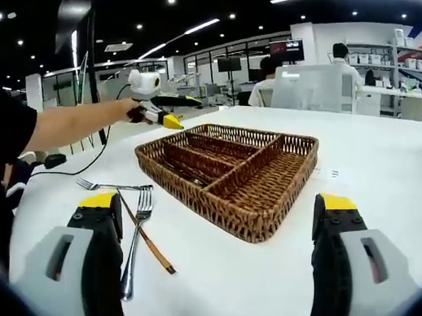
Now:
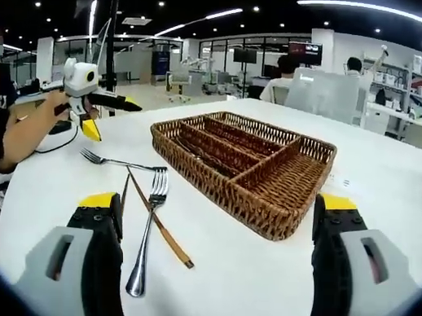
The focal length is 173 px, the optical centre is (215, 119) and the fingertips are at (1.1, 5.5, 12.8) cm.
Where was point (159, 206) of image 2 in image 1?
[144, 220]
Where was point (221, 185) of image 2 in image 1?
[195, 194]
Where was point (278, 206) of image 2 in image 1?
[251, 208]
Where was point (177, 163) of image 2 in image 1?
[160, 179]
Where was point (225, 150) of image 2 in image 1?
[204, 161]
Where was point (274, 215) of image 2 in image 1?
[244, 218]
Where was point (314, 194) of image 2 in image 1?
[289, 192]
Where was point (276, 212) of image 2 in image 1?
[245, 214]
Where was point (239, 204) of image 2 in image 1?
[214, 211]
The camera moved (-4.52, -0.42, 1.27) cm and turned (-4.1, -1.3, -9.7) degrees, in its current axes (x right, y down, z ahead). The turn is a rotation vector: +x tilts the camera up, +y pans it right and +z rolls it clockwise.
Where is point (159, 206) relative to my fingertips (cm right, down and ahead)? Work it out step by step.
In image 1: (144, 220)
Lens distortion: too large to triangulate
Estimated depth ≈ 21.3 cm
Right of the camera ≈ -8.0 cm
Down from the camera ≈ 12.3 cm
From the fingertips = (right, down, depth) − fingertips = (-8.0, 12.3, 21.3) − (1.1, 5.5, 12.8) = (-9.1, 6.8, 8.5) cm
Between the fingers? no
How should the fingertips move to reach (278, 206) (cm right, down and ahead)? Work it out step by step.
In image 1: (251, 208)
Lens distortion: too large to triangulate
Estimated depth ≈ 21.2 cm
Right of the camera ≈ 8.9 cm
Down from the camera ≈ 12.4 cm
From the fingertips = (right, down, depth) − fingertips = (8.9, 12.4, 21.2) − (1.1, 5.5, 12.8) = (7.8, 6.9, 8.4) cm
Between the fingers? no
